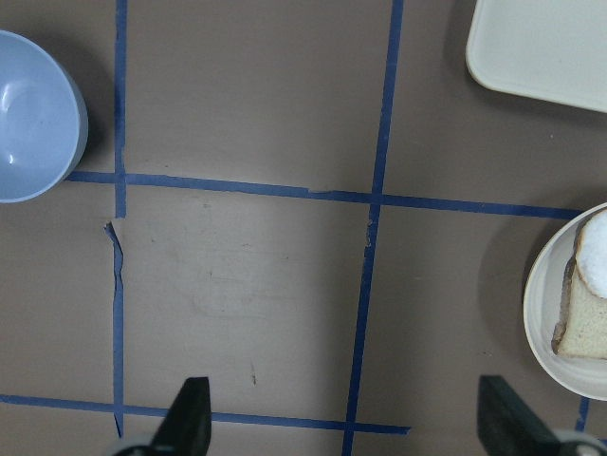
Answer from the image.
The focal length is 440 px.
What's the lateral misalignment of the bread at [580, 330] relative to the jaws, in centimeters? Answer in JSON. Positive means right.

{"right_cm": 24.7}

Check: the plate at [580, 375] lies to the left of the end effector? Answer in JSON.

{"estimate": false}

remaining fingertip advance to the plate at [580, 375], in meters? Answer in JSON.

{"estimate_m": 0.262}

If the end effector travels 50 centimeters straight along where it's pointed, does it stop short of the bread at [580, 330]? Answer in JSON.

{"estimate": false}

